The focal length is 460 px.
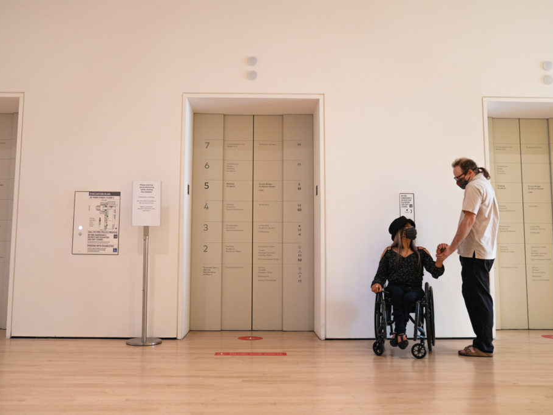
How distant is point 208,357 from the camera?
3.98 meters

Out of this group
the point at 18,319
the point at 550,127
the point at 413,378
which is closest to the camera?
the point at 413,378

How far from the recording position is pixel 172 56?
5.03 meters

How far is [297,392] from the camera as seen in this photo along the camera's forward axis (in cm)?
297

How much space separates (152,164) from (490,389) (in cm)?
375

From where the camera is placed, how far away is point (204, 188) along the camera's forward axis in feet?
18.1

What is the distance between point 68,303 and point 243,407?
2.97 m

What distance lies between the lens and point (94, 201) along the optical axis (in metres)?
4.90

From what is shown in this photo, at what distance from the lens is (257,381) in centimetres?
323

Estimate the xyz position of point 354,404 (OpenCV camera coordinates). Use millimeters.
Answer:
(465, 1173, 2724)

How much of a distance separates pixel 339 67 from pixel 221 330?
332cm

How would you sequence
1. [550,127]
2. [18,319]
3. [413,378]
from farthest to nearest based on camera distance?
[550,127], [18,319], [413,378]

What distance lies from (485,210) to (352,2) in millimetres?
2740

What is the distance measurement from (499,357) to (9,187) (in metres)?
5.67

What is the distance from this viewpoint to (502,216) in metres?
5.71

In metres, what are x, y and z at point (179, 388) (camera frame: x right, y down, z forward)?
(-0.65, 1.20, 3.03)

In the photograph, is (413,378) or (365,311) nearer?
(413,378)

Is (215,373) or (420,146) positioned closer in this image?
(215,373)

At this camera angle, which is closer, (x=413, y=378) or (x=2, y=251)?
(x=413, y=378)

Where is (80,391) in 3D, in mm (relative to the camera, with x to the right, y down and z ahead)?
(-1270, 1191, 2931)

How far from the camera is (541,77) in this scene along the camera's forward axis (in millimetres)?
5172

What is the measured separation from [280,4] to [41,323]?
4334 millimetres

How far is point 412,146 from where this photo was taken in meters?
5.06
